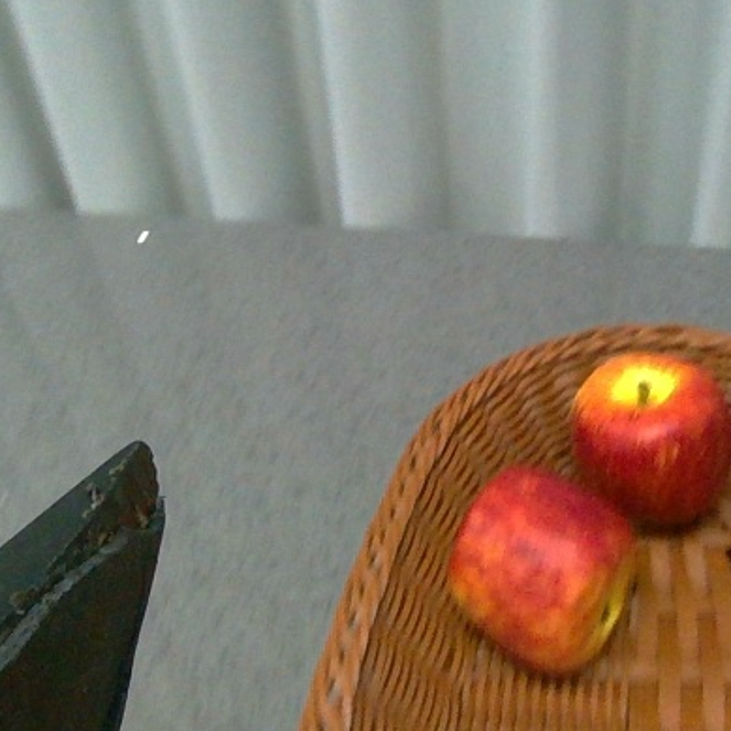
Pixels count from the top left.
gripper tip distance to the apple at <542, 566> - 7.0 inches
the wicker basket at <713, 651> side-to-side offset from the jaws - 4.6 inches to the right
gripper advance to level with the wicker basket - 4.1 inches
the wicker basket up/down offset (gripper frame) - 7.7 inches down
